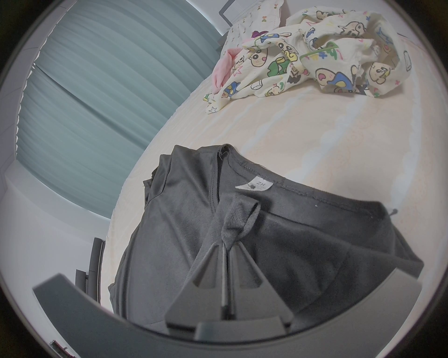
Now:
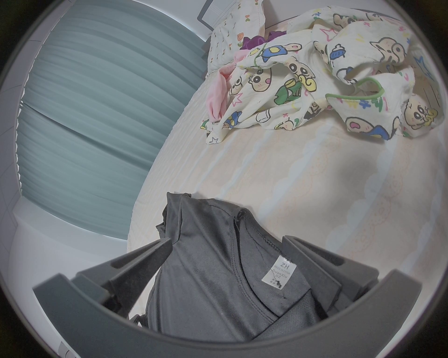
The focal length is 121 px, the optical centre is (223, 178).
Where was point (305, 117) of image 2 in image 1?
[288, 80]
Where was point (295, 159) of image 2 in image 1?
[277, 110]
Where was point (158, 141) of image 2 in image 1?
[159, 123]
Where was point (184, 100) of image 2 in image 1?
[191, 86]
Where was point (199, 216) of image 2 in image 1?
[187, 159]
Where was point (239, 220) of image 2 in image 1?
[222, 153]
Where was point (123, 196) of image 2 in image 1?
[115, 173]
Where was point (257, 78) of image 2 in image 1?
[256, 56]
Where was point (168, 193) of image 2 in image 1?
[161, 155]
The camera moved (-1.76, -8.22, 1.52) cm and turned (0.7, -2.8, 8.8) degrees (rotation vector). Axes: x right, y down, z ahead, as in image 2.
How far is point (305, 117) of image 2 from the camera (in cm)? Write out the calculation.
Same point in image 1: (288, 80)
Lens distortion: too large to triangulate
Depth ≈ 11.6 cm
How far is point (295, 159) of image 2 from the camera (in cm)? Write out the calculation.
Same point in image 1: (277, 110)
Lens distortion: too large to triangulate
Depth ≈ 13.1 cm
